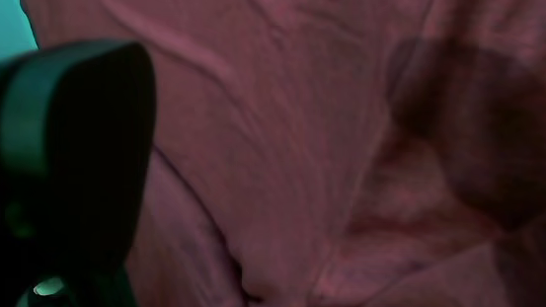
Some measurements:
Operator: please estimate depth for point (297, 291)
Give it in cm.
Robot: 21.4 cm
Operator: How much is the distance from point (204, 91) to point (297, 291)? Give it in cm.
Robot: 9.5 cm
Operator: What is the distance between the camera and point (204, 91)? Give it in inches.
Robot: 9.6 in
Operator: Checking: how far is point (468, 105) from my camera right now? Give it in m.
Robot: 0.116 m
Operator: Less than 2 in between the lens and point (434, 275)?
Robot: nope
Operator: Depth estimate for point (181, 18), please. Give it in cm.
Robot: 24.3 cm
